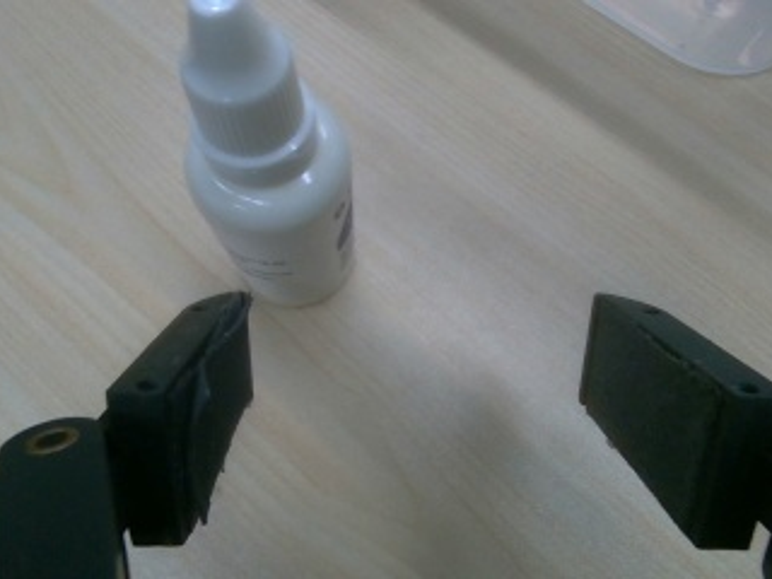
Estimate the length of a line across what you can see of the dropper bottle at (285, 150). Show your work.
Real span ~ 2.9 cm
Edges: (185, 156), (349, 147)
Span in pixels = sqrt((349 - 185)**2 + (156 - 147)**2) = 164 px
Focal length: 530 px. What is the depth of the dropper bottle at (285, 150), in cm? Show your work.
Distance = focal length * real span / span in pixels = 530 * 2.9 / 164 = 9.4 cm
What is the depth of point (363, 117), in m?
0.154
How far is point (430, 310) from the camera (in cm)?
13.8
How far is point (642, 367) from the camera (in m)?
0.080
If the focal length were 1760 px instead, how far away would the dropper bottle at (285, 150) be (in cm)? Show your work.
Distance = focal length * real span / span in pixels = 1760 * 2.9 / 164 = 31.1 cm
